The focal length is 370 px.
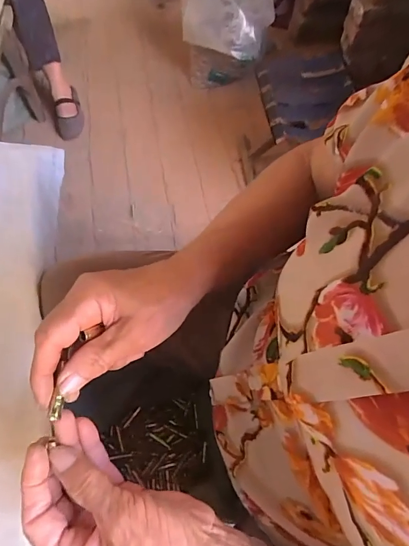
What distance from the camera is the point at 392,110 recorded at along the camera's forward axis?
238mm

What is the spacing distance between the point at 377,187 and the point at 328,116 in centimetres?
95.0

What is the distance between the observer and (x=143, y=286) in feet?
0.84

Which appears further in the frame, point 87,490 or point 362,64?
point 362,64

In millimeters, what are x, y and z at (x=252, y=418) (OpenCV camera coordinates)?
(42, 133, 341)

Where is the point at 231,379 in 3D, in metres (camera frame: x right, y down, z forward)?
(0.024, 0.105, 0.366)

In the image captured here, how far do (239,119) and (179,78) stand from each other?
0.925 feet

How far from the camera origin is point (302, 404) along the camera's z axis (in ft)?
0.76

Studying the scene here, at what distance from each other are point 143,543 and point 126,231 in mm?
943

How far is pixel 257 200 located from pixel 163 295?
0.16 m

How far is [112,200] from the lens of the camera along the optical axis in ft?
4.05

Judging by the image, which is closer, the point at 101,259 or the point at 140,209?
the point at 101,259

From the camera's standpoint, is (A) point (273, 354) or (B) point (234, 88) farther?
(B) point (234, 88)

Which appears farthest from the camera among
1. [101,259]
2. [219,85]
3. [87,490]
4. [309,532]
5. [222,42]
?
[219,85]

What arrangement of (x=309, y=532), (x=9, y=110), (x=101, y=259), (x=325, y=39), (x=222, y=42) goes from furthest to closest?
(x=325, y=39), (x=222, y=42), (x=9, y=110), (x=101, y=259), (x=309, y=532)

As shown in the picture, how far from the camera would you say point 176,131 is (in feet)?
4.82

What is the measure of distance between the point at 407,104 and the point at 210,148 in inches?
52.90

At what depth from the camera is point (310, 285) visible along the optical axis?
0.25 metres

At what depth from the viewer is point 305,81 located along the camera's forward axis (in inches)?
42.52

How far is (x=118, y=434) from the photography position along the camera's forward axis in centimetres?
56.2

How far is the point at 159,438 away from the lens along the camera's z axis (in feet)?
1.90

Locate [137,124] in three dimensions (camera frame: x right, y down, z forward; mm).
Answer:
(-262, -558, 1411)

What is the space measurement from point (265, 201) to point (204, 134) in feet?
4.02
